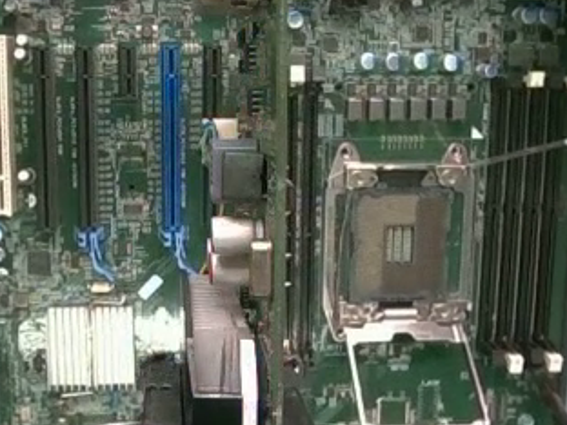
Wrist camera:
Depth check: which is nearer the camera, the gpu at 218,393 or the point at 57,8? Return JSON. Answer: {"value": "gpu at 218,393"}
Distance of the point at 104,162 from the lens in centimetres? Return JSON. Answer: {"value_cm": 34}
Estimate how far the point at 122,69 lies from the gpu at 218,393 in the physical scene. Use centimetres. Return JSON. Answer: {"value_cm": 24}
What's the distance to the point at 122,69 from the camera position in centimetres? Return JSON. Answer: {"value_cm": 33}
Distance from the point at 8,276 to the point at 104,162 in centimetres? Return JSON. Answer: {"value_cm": 8}
Let me know the depth of the point at 473,322. Use centimetres. Return JSON. Answer: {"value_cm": 39}
Tell me the distance from the viewpoint to the point at 349,137. Use centimetres. Return JSON. Answer: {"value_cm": 36}
How far does the camera sit from the point at 464,296 in centimetres? Return JSON. Answer: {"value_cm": 39}
